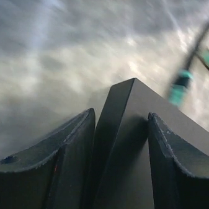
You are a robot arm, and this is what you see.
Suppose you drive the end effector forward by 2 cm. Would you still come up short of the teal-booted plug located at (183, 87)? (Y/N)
Y.
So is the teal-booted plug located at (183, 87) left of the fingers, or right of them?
Right.
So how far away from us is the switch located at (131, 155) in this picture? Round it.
14 cm.
